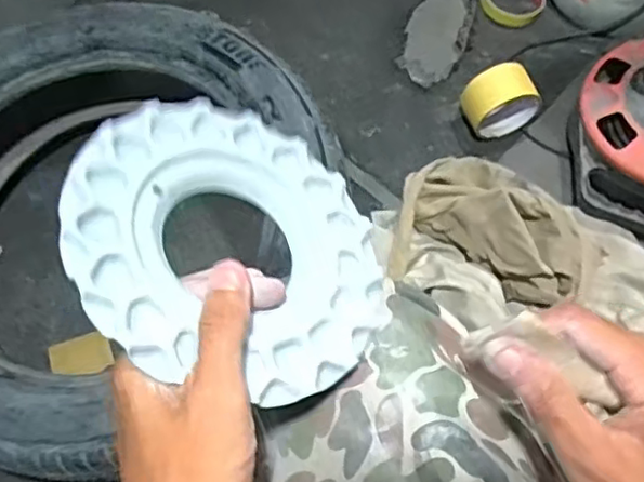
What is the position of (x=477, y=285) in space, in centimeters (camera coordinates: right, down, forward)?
(15.6, 4.5, 70.9)

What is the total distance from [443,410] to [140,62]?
56.6 centimetres

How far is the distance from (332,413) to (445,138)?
0.60m

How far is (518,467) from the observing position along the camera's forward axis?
14.49 inches

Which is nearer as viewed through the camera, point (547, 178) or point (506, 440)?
point (506, 440)

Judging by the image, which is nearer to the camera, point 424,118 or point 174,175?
point 174,175

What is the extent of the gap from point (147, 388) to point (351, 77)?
699 millimetres

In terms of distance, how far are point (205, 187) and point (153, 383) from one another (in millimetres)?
115

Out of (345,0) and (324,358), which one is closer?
(324,358)

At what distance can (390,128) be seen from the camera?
904mm

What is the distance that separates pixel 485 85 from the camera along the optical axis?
0.85 meters

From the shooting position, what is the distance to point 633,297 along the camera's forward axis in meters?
0.74

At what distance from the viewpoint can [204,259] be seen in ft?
2.75

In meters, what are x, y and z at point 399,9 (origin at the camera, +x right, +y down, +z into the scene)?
(0.110, -0.330, 0.999)

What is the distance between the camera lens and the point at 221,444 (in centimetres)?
27.7

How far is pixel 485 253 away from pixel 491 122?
0.23m

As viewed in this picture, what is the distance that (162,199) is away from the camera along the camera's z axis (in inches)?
13.54

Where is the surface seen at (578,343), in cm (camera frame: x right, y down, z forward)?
(11.2, 4.5, 31.1)

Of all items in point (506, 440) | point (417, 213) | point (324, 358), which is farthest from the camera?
point (417, 213)

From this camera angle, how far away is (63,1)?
39.09 inches

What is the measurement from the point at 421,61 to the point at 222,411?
0.77 meters

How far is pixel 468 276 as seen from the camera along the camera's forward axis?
2.348 ft

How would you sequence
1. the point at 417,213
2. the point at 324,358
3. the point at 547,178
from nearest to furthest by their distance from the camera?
the point at 324,358
the point at 417,213
the point at 547,178
